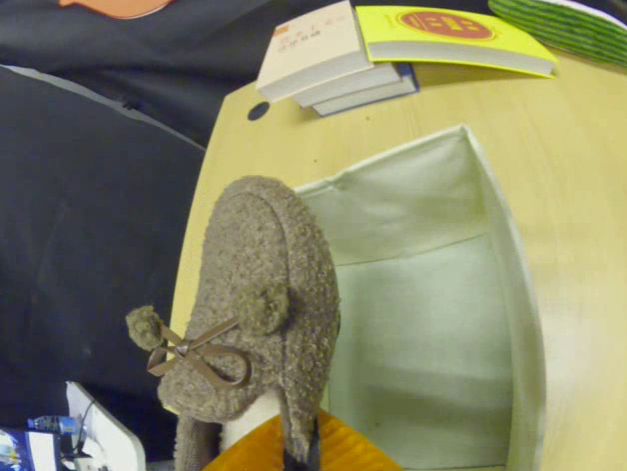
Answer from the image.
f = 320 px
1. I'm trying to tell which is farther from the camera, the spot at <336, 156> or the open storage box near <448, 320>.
spot at <336, 156>
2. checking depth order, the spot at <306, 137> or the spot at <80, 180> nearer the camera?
spot at <306, 137>
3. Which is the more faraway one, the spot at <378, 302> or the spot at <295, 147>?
spot at <295, 147>
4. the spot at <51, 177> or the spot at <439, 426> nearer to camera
spot at <439, 426>
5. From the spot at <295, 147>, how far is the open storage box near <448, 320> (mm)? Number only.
396
